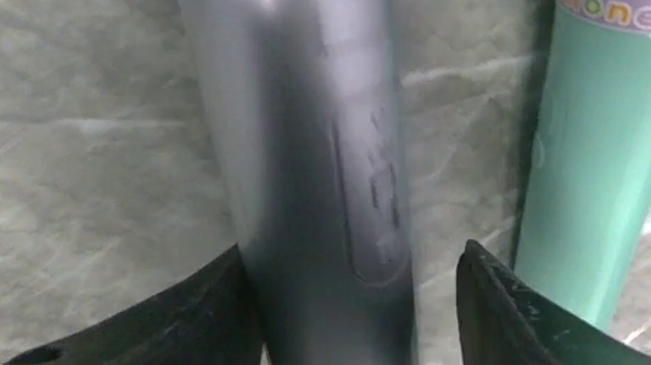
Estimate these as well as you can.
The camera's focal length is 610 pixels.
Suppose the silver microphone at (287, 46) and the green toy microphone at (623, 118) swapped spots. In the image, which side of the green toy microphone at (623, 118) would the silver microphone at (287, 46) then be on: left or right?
Right.
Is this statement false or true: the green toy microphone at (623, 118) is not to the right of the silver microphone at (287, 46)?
False.
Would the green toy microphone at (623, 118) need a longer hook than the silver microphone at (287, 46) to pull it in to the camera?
Yes.
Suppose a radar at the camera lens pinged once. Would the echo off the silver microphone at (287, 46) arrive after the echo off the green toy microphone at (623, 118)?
No.
